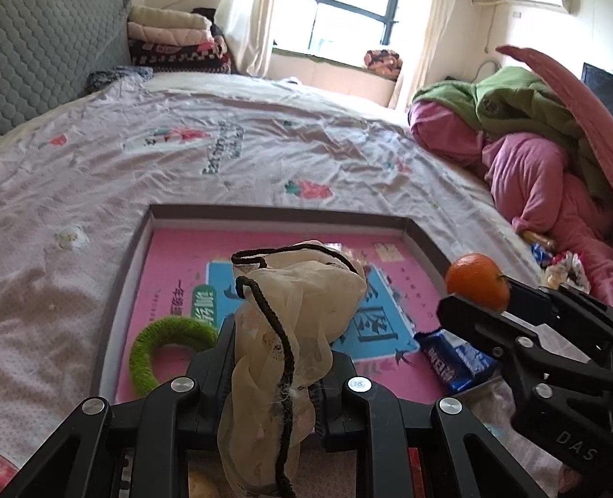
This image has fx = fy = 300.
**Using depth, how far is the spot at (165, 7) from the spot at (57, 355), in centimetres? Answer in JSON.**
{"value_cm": 281.0}

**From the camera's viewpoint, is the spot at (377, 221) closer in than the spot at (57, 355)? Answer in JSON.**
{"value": false}

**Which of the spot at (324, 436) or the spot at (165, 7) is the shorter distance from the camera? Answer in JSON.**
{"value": "spot at (324, 436)"}

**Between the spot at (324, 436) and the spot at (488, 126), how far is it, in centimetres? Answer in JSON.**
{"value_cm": 96.9}

